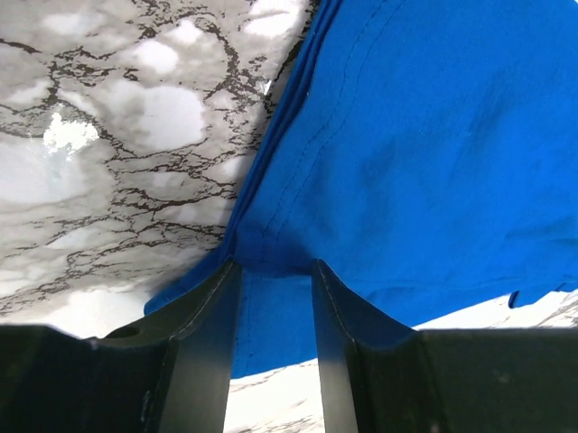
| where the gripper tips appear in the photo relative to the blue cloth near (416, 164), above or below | Below |
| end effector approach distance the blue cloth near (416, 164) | 2.8 cm |
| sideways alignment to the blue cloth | Right: 5.7 cm |
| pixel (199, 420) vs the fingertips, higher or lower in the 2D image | Lower |
